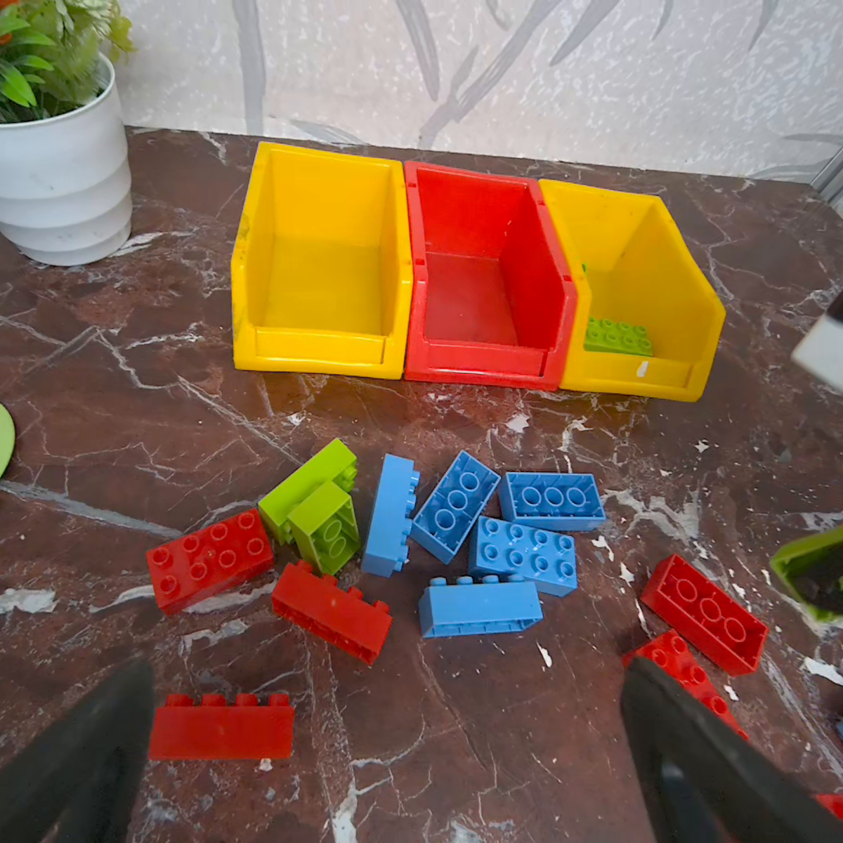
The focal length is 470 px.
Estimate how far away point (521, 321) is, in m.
0.413
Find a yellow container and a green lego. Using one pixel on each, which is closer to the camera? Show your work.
Yellow container: at (324, 235), depth ~ 44.6 cm
Green lego: at (334, 461), depth ~ 29.7 cm
Comparison: 29.7 < 44.6
Closer to the camera: green lego
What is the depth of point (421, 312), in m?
0.331
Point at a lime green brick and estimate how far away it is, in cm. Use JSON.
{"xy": [615, 338], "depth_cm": 40.3}
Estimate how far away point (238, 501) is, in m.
0.308
